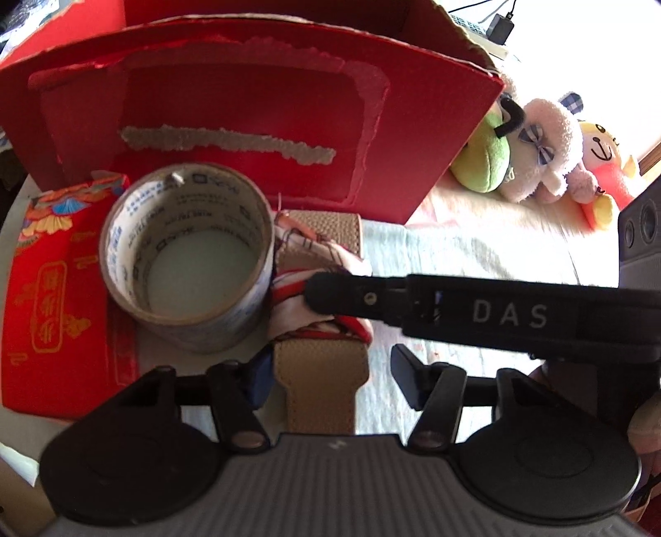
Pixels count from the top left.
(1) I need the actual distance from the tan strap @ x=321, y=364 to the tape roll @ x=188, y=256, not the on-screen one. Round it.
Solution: 4 inches
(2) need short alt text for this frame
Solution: A black gripper over a cloth-covered surface with a tape roll, a tan strap and red boxes, with plush toys behind.
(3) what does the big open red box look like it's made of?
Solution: It looks like cardboard, with the red surface torn off in places.
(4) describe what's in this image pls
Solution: A black gripper marked DAS reaches toward a tan strap with striped fabric beside a roll of tape and a red packet with gold print, with an open red box and some plush toys behind.
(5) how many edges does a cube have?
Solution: A cube has 12 edges.
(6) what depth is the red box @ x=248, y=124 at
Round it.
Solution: 5 inches
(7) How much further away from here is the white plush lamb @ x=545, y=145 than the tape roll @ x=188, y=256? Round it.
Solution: 2 inches
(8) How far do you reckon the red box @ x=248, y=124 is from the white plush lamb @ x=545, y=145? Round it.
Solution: 10 inches
